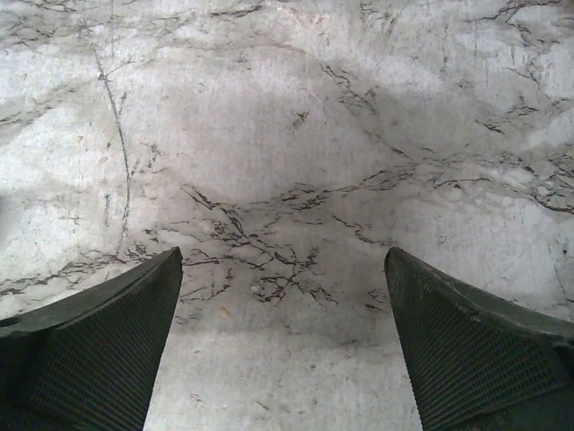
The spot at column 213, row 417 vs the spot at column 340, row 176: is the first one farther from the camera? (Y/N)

N

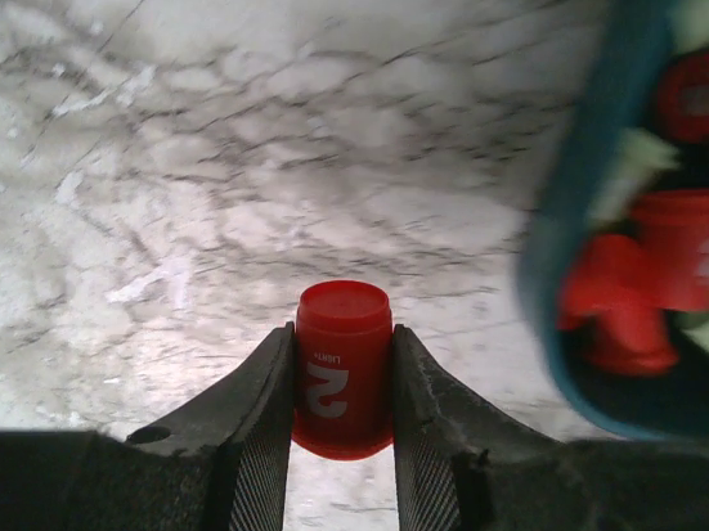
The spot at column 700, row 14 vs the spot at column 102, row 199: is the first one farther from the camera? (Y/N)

N

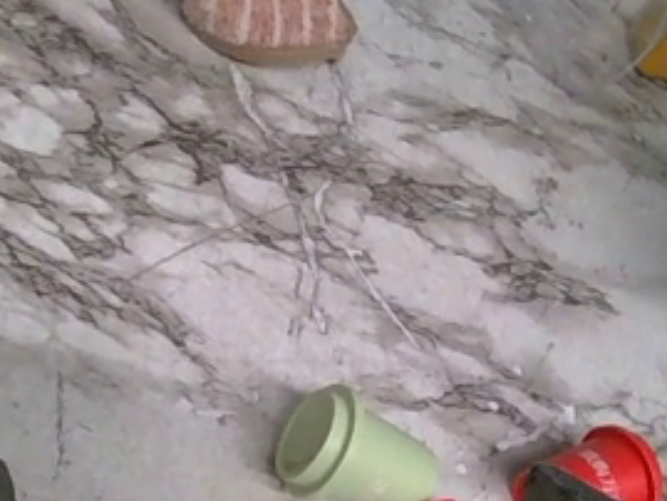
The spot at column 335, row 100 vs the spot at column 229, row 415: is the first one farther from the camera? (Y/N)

Y

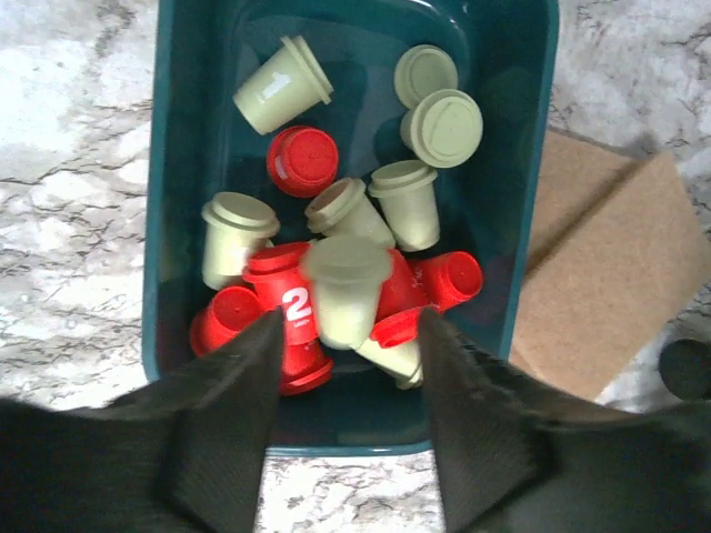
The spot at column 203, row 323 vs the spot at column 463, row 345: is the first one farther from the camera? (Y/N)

Y

